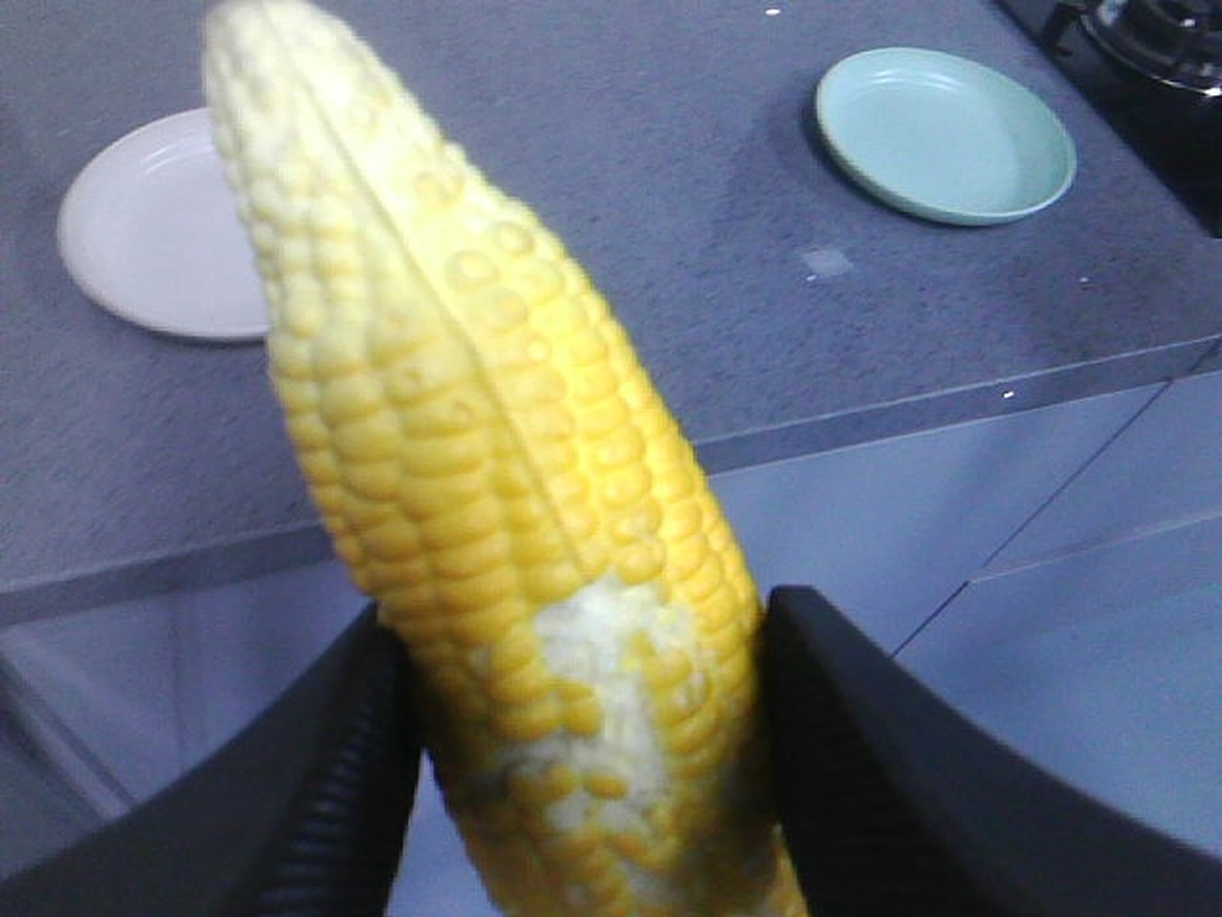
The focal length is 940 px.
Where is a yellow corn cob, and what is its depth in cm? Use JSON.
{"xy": [478, 497], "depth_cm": 9.3}
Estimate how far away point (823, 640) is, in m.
0.100
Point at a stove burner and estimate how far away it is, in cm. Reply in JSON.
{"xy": [1148, 37], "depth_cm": 81.7}
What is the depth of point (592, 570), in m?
0.096
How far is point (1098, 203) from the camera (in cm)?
72.9
